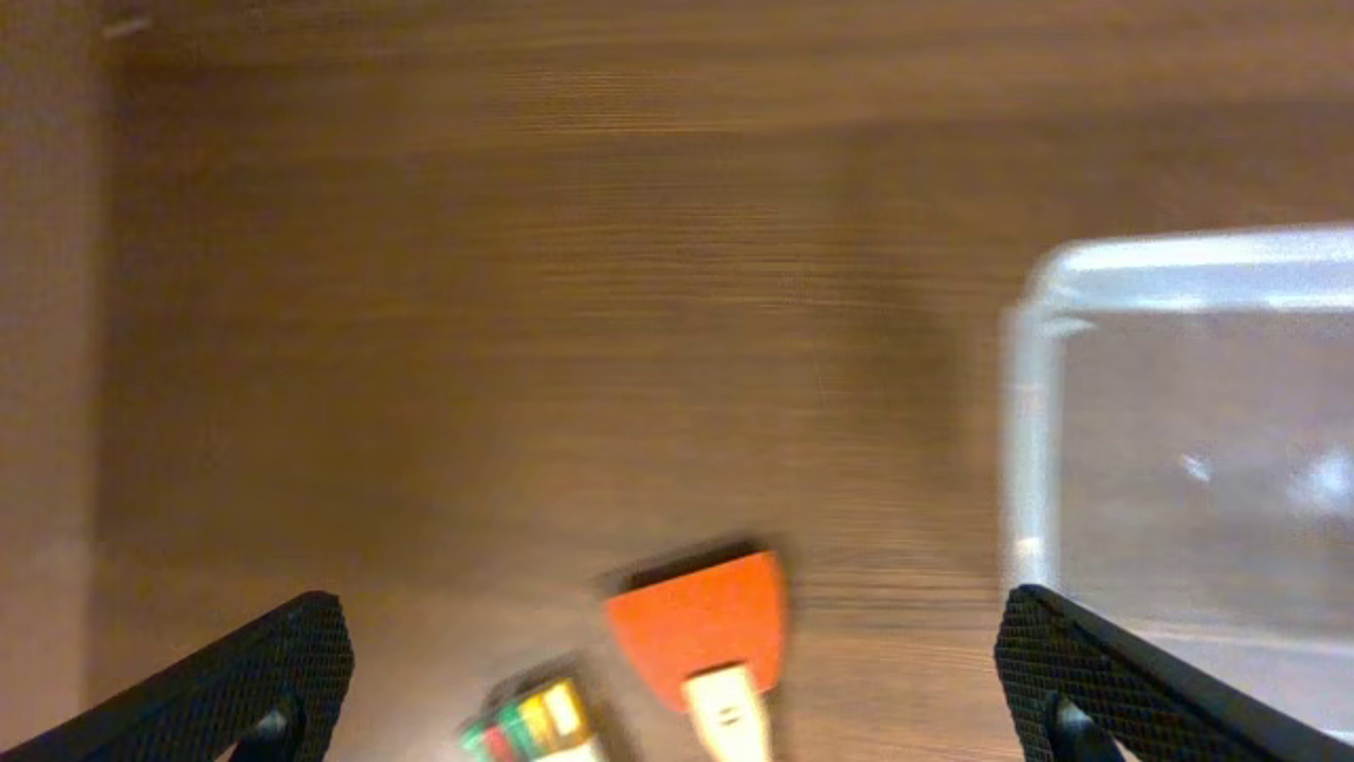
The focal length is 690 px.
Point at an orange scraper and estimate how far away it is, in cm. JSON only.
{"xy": [699, 621], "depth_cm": 37.5}
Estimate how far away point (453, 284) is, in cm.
43.3
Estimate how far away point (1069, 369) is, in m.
0.350
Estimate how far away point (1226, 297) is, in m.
0.330
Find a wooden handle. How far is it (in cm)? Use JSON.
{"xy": [726, 705], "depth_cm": 36.7}
